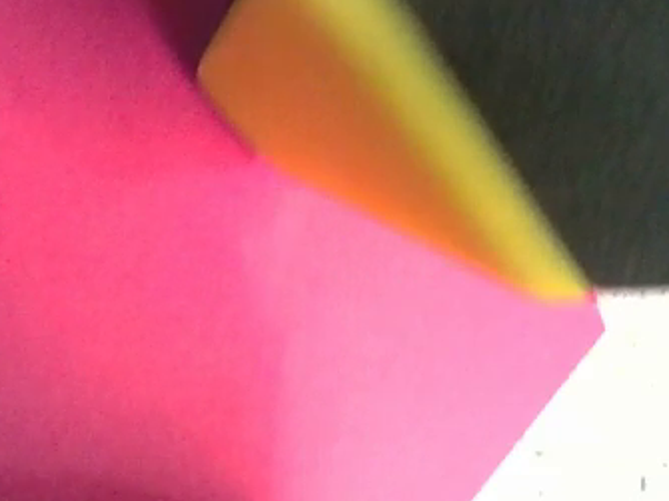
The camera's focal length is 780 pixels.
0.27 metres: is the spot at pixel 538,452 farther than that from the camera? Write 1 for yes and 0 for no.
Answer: 0
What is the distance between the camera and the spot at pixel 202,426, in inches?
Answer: 3.3 inches
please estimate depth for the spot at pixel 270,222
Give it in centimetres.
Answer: 8.8 centimetres
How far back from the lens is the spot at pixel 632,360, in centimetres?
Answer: 13.8 centimetres
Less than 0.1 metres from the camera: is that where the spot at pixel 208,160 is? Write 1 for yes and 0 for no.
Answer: 1
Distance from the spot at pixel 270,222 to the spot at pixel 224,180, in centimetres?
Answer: 0.8 centimetres
